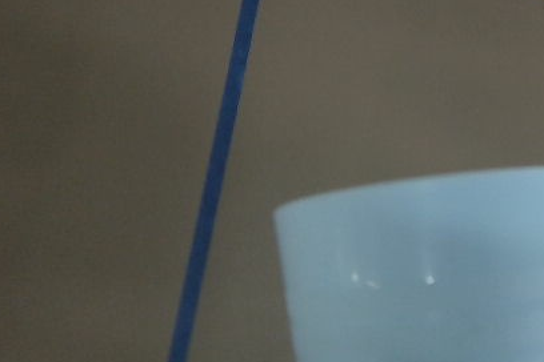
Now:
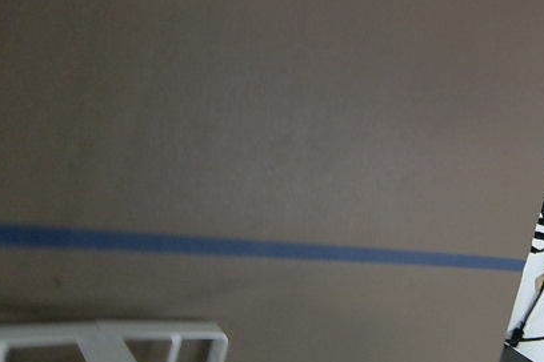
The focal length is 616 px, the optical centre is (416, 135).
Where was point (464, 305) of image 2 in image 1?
out of view
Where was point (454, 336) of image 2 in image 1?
out of view
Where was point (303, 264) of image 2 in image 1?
out of view
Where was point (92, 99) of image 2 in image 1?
out of view
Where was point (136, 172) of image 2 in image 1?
out of view
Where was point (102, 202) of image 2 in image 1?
out of view
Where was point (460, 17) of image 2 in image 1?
hidden
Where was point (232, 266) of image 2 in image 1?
out of view
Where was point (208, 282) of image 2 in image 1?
out of view
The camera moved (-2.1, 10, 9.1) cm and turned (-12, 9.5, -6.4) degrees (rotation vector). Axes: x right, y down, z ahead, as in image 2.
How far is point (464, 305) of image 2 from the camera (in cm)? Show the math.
In image 1: out of view, so can't triangulate
Depth ≈ 47.2 cm
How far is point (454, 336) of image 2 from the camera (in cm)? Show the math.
In image 1: out of view, so can't triangulate
Depth ≈ 47.2 cm
